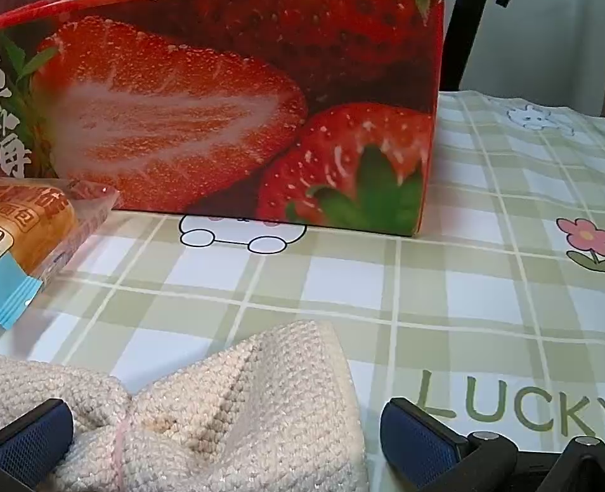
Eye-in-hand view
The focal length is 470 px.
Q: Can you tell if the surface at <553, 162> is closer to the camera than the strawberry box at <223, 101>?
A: no
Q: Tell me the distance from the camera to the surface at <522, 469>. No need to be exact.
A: The depth of the surface at <522, 469> is 8 cm.
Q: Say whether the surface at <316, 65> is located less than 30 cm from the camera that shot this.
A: yes
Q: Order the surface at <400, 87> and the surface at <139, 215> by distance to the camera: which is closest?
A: Of the surface at <139, 215> and the surface at <400, 87>, the one nearer the lens is the surface at <400, 87>.
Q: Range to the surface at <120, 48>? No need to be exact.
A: The surface at <120, 48> appears at a camera distance of 21 cm.
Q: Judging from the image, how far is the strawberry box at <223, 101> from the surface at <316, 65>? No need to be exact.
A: Taking depth into account, the strawberry box at <223, 101> and the surface at <316, 65> are 5 cm apart.
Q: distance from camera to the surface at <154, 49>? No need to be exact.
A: From where the picture was taken, the surface at <154, 49> is about 21 cm away.
